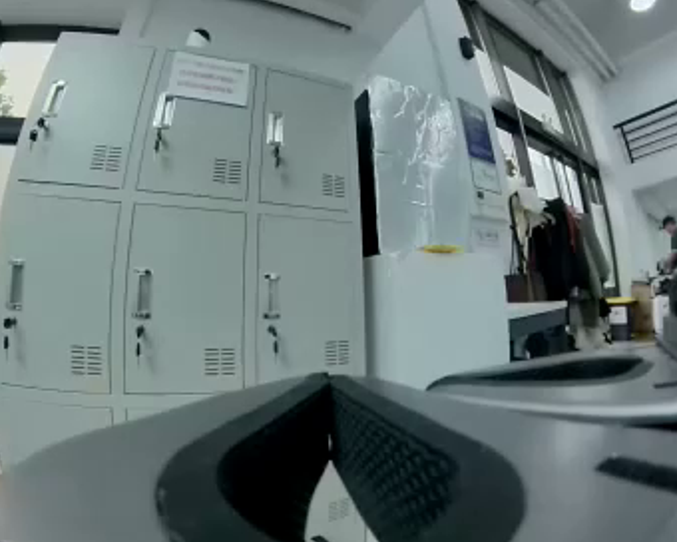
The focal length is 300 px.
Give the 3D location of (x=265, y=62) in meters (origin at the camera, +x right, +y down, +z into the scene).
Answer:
(-0.220, -0.627, 0.761)

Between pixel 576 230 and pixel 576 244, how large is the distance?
0.099m

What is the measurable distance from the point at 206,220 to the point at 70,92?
0.506 m

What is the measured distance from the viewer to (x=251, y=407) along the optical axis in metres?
0.090

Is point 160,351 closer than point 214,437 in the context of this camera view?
No

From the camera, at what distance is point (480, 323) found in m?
0.965

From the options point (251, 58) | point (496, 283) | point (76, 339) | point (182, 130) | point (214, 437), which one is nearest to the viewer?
point (214, 437)

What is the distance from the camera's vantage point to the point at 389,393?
10.0 cm

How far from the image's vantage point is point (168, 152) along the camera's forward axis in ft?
2.069

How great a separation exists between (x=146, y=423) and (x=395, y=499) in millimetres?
72

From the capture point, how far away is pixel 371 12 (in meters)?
1.329

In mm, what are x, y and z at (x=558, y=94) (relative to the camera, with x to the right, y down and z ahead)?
(3662, -2741, 3771)

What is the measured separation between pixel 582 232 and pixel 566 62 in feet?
15.267

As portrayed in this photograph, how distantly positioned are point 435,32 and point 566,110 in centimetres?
350.8

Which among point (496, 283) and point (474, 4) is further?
point (474, 4)

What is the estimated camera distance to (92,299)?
0.541 meters

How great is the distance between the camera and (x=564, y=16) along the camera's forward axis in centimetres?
313.6

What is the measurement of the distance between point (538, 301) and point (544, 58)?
490.1 cm

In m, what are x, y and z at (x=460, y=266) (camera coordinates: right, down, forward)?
(0.397, -0.010, 0.945)

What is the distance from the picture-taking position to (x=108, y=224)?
1.850 ft

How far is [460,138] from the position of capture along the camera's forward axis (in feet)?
5.779

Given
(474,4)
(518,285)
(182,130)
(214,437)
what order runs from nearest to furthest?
(214,437) → (182,130) → (518,285) → (474,4)

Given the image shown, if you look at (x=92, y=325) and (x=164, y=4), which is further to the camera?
(x=164, y=4)
